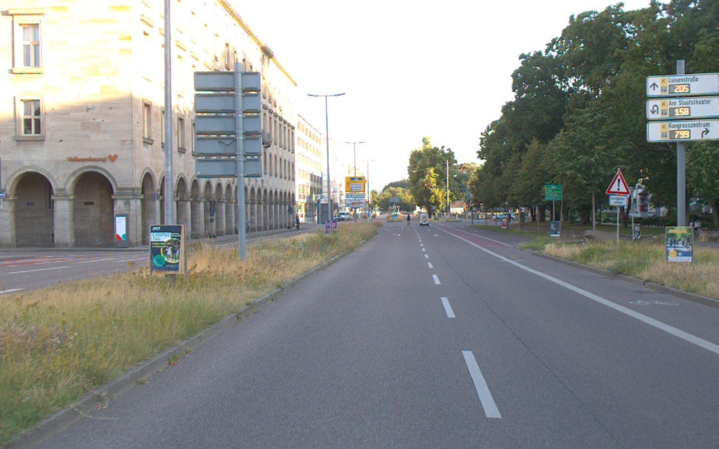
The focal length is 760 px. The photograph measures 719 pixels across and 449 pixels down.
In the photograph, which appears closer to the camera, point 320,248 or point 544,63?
point 320,248

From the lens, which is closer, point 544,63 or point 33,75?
point 33,75

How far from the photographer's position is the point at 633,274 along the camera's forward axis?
19118 mm

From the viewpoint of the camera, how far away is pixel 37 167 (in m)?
46.3

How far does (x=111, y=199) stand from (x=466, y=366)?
155 feet

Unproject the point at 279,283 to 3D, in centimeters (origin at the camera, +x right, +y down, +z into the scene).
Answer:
(-163, 115, 1553)

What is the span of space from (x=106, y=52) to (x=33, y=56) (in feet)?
14.9

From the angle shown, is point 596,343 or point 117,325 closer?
point 117,325

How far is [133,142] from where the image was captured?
46.1 metres

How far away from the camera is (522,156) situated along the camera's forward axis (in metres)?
73.7

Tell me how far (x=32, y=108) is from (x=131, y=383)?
1745 inches

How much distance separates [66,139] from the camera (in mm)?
46365

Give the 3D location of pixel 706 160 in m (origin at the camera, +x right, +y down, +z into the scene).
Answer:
(11.19, -1.96, 23.83)

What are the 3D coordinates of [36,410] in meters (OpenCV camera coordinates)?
(-2.24, 1.23, 5.43)

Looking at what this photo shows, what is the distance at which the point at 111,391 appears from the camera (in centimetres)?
632

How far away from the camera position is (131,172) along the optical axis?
46.2m

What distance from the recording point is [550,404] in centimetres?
637

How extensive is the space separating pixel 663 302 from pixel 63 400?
11.7m

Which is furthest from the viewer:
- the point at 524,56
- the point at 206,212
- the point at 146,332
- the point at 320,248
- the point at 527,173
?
the point at 524,56

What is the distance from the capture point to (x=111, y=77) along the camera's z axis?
46.1 meters

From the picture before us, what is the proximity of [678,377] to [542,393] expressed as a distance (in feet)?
5.67

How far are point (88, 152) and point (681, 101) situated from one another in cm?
3654

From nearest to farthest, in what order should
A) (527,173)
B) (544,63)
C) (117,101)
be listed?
1. (117,101)
2. (527,173)
3. (544,63)
